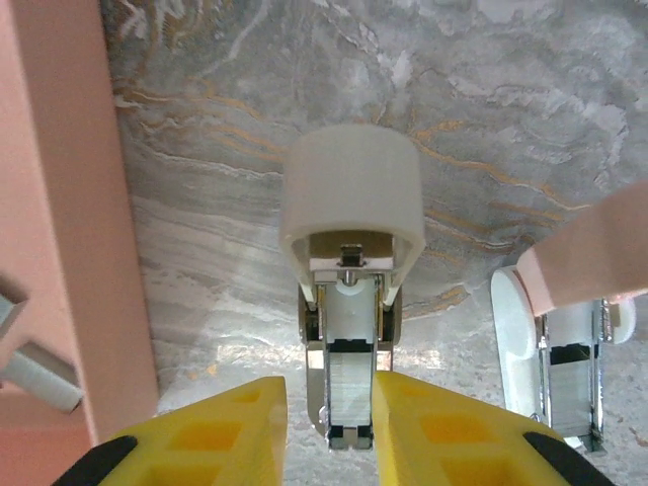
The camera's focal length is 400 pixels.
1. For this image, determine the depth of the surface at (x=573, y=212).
11.9cm
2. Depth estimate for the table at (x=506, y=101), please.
11.3cm
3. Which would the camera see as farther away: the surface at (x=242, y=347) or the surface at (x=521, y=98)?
The surface at (x=242, y=347)
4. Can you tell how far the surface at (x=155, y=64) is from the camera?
11.6cm
